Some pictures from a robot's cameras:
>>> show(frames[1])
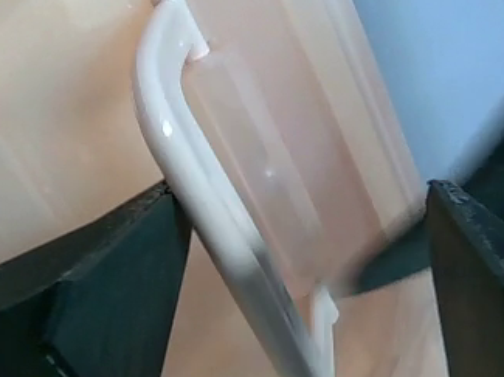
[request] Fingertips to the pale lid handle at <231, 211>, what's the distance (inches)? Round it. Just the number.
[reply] 1
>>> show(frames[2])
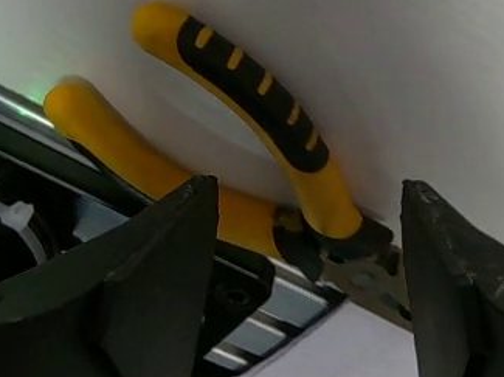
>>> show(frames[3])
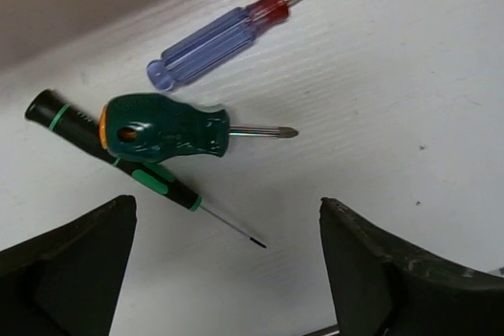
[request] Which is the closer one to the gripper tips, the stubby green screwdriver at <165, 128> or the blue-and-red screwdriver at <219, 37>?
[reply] stubby green screwdriver
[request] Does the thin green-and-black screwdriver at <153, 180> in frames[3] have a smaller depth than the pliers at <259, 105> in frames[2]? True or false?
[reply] false
